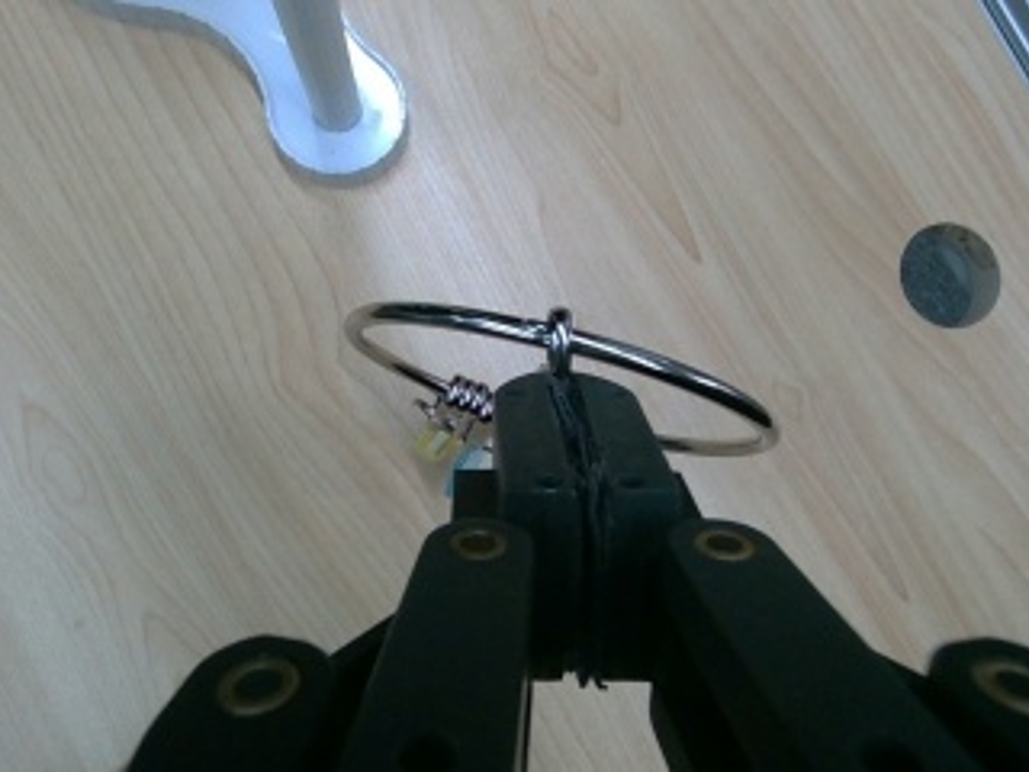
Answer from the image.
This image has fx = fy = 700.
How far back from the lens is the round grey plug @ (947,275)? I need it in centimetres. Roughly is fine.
~32 cm
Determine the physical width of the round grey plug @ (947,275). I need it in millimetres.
~47 mm
